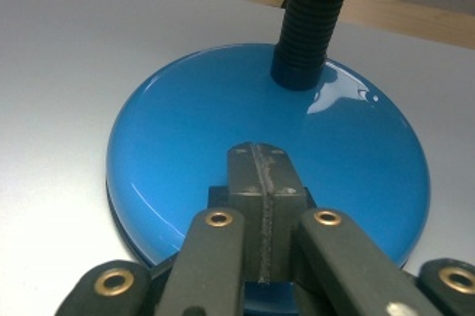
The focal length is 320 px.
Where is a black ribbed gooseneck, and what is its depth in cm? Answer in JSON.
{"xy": [304, 36], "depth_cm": 13.4}
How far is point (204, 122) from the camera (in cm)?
13.4
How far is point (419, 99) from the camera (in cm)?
19.1
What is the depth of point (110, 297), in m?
0.054
